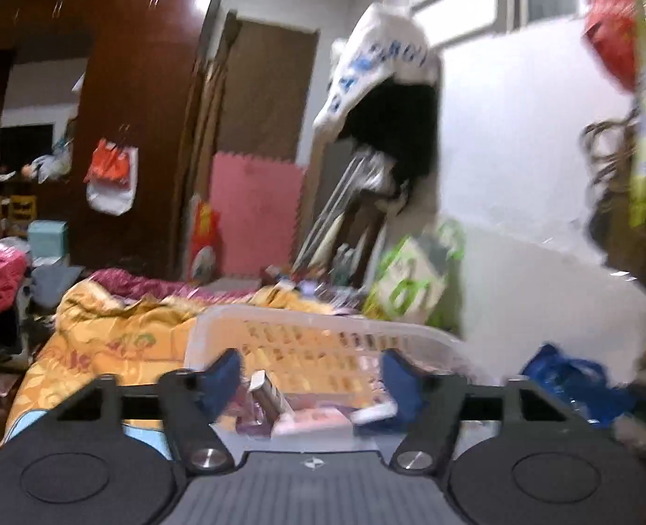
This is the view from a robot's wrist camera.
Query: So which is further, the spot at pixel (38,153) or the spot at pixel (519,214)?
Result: the spot at pixel (38,153)
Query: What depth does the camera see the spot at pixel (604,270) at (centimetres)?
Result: 58 centimetres
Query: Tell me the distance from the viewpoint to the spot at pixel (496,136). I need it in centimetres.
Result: 96 centimetres
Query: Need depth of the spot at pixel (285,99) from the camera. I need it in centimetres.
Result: 263 centimetres
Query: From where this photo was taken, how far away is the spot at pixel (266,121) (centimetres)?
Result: 264 centimetres
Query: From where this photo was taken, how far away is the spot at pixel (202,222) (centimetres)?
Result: 238 centimetres
